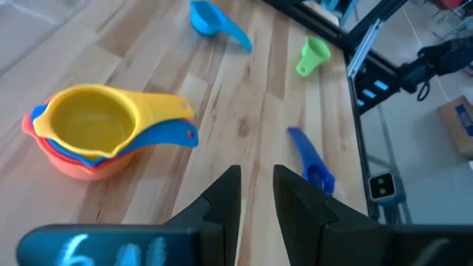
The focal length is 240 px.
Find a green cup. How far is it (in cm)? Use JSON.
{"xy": [315, 52], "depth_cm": 54.5}
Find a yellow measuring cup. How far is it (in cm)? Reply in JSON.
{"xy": [96, 115], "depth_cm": 24.2}
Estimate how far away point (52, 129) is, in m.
0.192
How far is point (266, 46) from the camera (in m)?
0.507
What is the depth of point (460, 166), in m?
2.745
